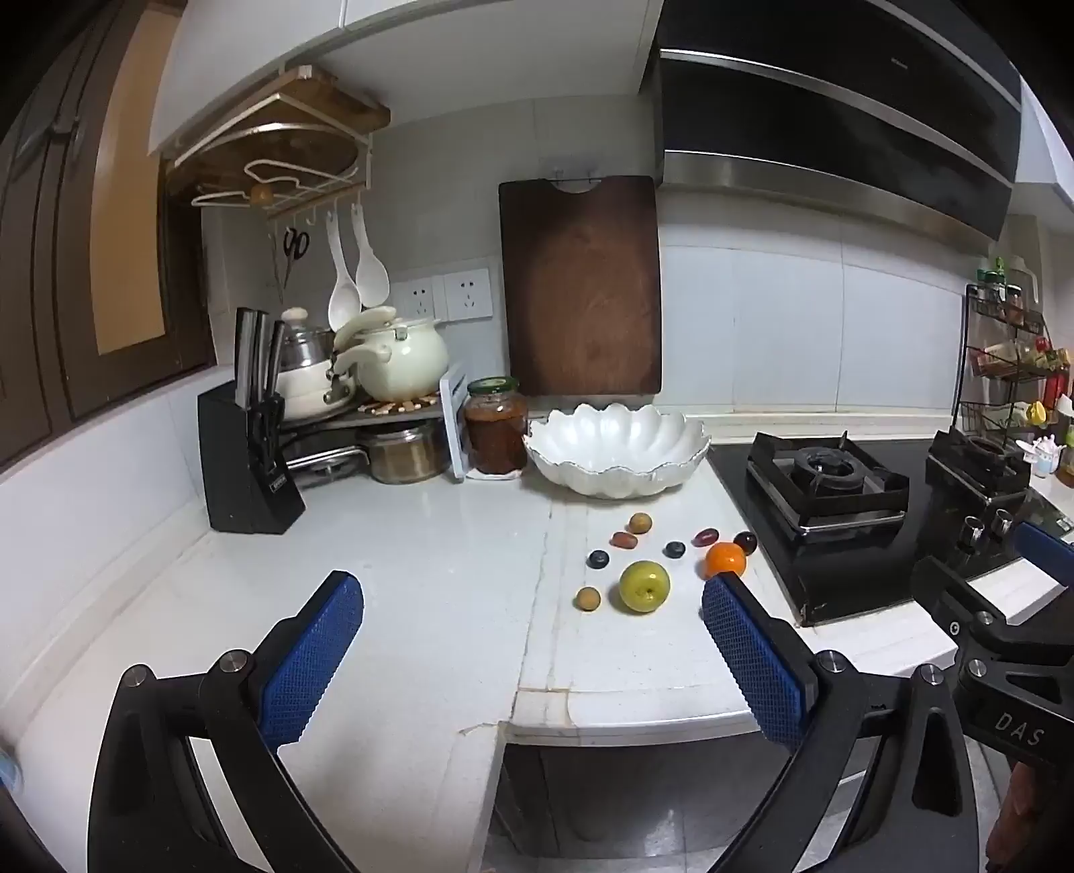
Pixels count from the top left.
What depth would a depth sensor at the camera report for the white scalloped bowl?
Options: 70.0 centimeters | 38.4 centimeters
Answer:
70.0 centimeters
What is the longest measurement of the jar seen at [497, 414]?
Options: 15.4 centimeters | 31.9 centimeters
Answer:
15.4 centimeters
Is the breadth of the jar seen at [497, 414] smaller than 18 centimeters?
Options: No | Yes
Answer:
Yes
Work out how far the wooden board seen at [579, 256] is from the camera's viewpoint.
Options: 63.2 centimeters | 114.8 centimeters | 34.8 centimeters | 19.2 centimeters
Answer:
63.2 centimeters
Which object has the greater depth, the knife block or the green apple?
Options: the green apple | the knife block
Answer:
the knife block
